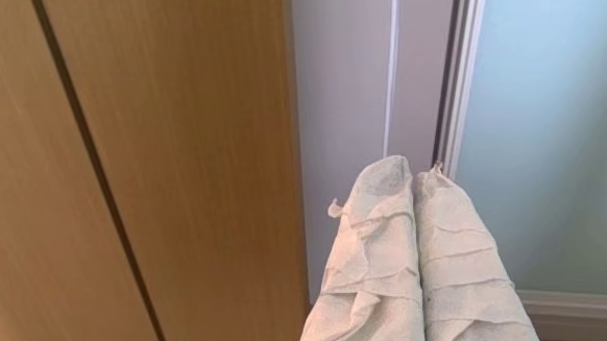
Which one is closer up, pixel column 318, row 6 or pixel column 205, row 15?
Pixel column 205, row 15.
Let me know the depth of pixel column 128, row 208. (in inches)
About 22.9in.
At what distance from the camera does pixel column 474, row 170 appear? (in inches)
About 28.3in.
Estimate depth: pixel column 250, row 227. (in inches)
About 23.1in.
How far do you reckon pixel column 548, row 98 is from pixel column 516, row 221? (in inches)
About 7.0in.
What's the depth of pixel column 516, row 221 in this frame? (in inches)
About 30.2in.
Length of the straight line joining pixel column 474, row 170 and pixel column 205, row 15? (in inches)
About 15.0in.
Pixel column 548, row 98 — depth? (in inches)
About 25.4in.
